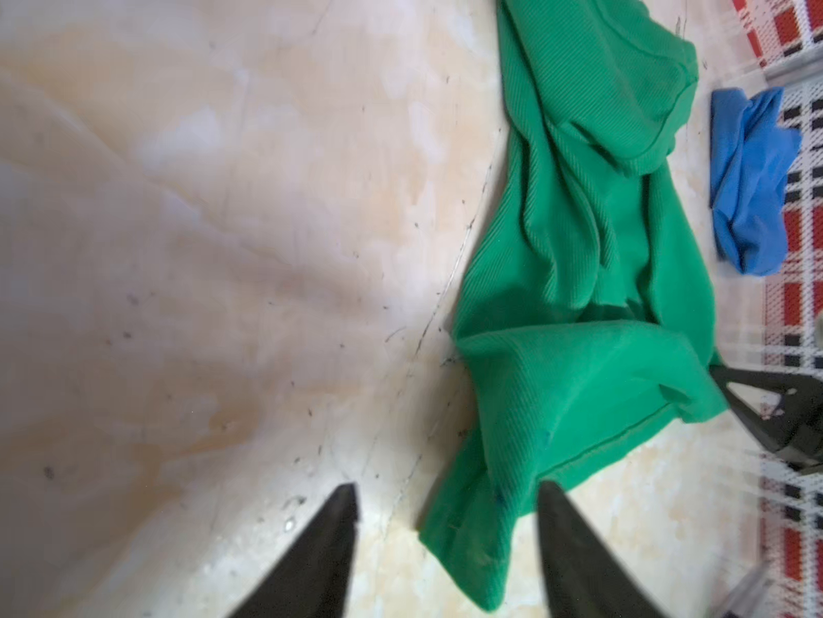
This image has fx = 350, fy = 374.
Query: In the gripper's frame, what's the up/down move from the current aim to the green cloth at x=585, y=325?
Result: Up by 0.8 centimeters.
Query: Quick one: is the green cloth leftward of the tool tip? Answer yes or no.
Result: No.
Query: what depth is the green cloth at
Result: 16.0 centimeters.
